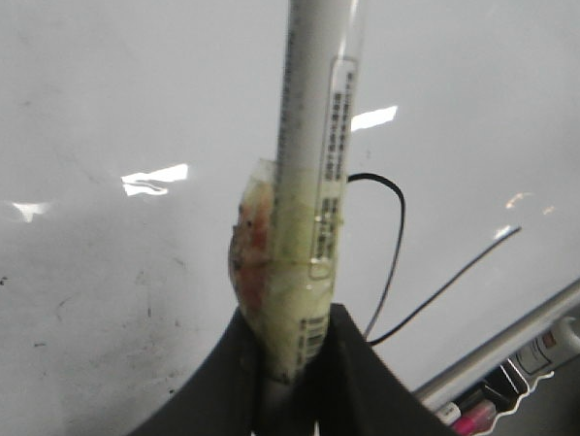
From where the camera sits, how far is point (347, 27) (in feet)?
0.26

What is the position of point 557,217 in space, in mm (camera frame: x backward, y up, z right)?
(-365, 1, 202)

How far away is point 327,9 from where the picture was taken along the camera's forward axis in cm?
7.7

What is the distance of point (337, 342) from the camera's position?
9.4 cm

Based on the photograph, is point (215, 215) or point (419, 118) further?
point (419, 118)

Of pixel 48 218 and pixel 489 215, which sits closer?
pixel 48 218

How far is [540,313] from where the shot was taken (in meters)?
0.36

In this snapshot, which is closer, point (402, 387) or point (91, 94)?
point (402, 387)

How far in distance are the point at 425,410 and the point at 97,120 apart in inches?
5.93

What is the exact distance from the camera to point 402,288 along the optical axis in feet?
0.89

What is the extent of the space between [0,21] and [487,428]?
49.9 cm

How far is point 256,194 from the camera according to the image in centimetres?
9.8

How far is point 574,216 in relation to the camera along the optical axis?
15.01 inches

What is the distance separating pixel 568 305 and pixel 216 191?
32.0cm

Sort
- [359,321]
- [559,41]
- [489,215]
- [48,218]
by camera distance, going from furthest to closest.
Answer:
1. [559,41]
2. [489,215]
3. [359,321]
4. [48,218]

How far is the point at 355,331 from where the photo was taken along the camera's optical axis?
0.326ft

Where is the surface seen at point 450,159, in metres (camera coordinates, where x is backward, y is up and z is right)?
(-0.284, 0.035, 0.096)

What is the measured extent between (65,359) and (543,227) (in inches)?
12.78

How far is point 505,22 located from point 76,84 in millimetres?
261

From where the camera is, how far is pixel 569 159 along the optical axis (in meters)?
0.37

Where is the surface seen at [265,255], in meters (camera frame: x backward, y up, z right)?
(-0.093, -0.007, -0.005)

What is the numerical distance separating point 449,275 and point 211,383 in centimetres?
24.3

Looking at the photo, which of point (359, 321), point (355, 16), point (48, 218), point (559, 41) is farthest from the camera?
point (559, 41)
